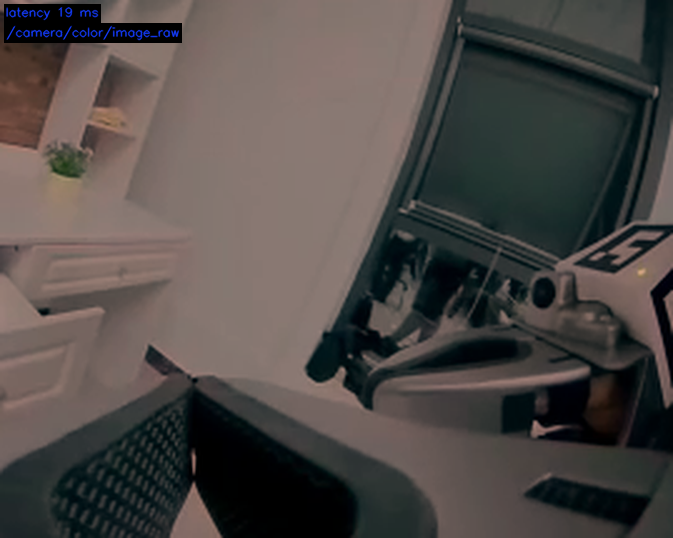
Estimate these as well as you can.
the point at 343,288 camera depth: 1.45 meters
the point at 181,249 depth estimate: 1.18 meters
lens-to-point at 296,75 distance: 1.34 meters
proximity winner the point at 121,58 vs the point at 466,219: The point at 121,58
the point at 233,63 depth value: 1.37 meters
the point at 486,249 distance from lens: 1.60 meters
